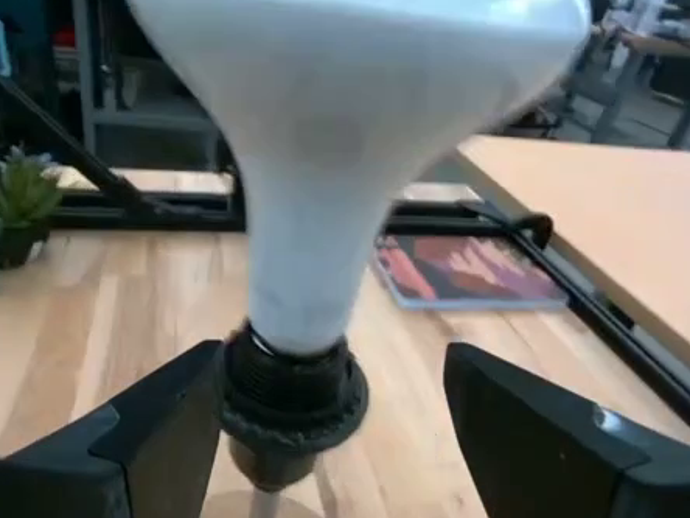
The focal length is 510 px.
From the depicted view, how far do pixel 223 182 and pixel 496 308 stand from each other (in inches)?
16.43

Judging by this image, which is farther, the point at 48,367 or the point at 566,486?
the point at 48,367

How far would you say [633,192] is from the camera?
99.6 centimetres

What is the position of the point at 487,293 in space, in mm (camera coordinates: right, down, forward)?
(163, 40, 606)

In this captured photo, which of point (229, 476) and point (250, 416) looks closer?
point (250, 416)

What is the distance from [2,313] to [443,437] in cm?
41.1

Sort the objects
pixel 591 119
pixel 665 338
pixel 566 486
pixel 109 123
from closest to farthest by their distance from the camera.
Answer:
pixel 566 486, pixel 665 338, pixel 109 123, pixel 591 119

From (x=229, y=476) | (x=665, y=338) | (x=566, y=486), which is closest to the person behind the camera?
(x=566, y=486)

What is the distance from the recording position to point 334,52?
9.0 cm

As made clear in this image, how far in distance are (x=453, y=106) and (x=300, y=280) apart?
65 millimetres

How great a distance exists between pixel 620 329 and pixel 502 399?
1.874 feet

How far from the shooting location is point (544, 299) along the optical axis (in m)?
0.62

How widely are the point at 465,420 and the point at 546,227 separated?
0.72 m

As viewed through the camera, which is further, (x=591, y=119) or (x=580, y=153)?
(x=591, y=119)

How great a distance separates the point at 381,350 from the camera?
19.43 inches

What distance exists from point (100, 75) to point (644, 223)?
2.29 metres

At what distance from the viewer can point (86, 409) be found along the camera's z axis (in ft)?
1.21

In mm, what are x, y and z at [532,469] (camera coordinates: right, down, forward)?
(27, 31, 77)

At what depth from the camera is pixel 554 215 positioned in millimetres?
833

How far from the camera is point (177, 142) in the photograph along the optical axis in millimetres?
2438

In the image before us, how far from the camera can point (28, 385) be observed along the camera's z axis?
0.38 meters

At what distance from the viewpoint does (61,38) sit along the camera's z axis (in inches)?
84.14

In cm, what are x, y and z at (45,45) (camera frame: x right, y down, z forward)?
(-121.7, -86.9, 192.9)
